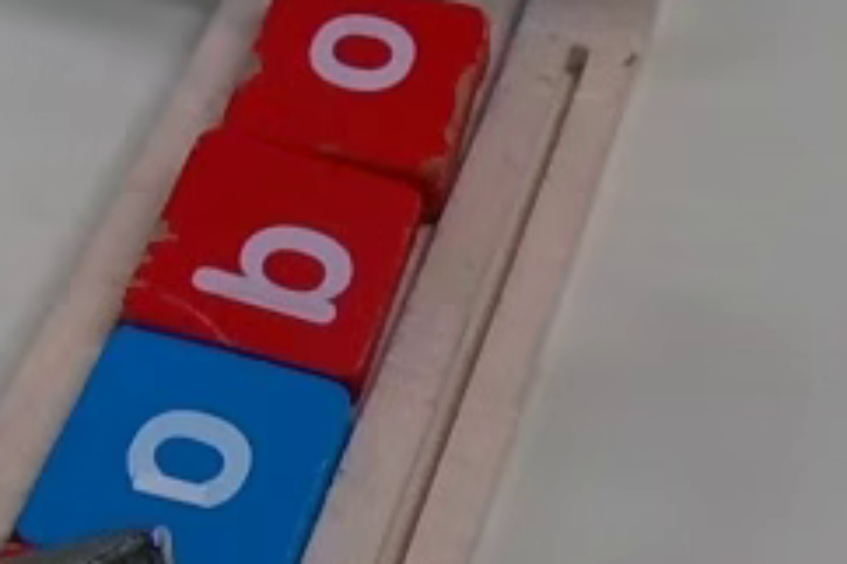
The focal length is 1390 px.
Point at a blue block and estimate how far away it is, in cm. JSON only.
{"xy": [194, 439], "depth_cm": 15.6}
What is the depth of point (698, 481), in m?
0.166
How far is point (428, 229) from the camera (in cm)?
17.9
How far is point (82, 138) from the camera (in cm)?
18.3
